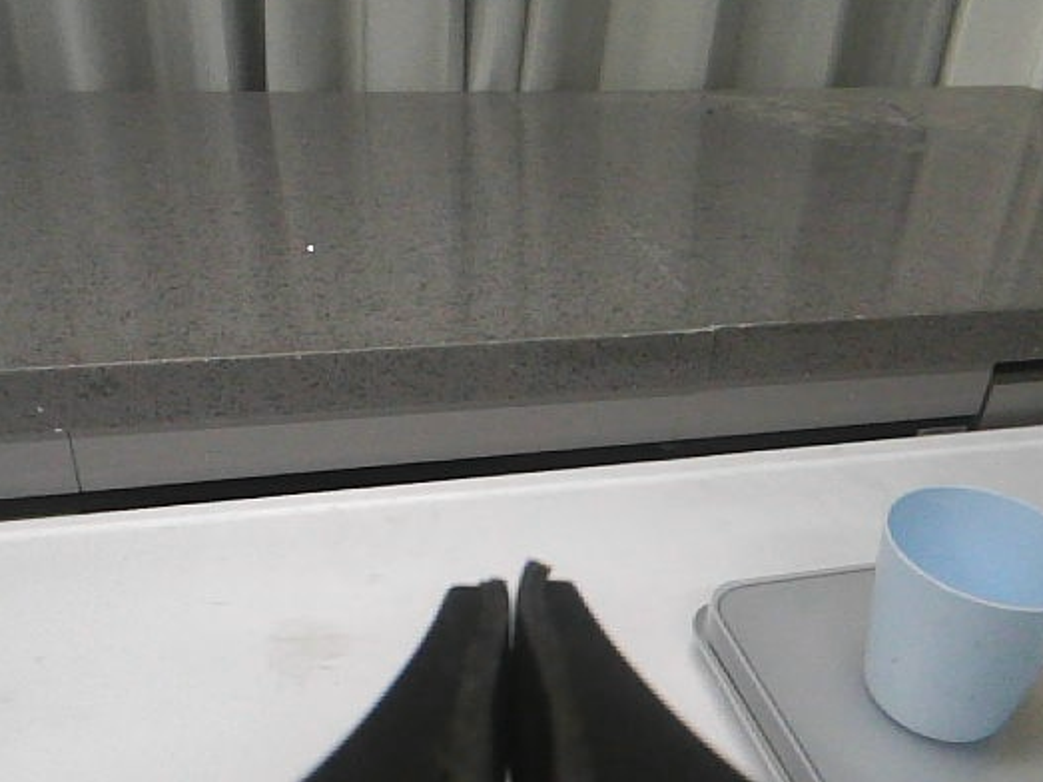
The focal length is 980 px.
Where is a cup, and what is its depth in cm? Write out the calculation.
Location: (968, 643)
Opposite edges: (891, 716), (1019, 502)
Size in the image = sqrt((1019 - 891)^2 + (716 - 502)^2) = 249 px
Real size: about 10.0 cm
Distance = focal length * real size / size in the image = 980 * 10.0 / 249 = 39.4 cm
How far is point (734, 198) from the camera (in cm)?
79.5
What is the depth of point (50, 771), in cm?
41.4
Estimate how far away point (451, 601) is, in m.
0.119
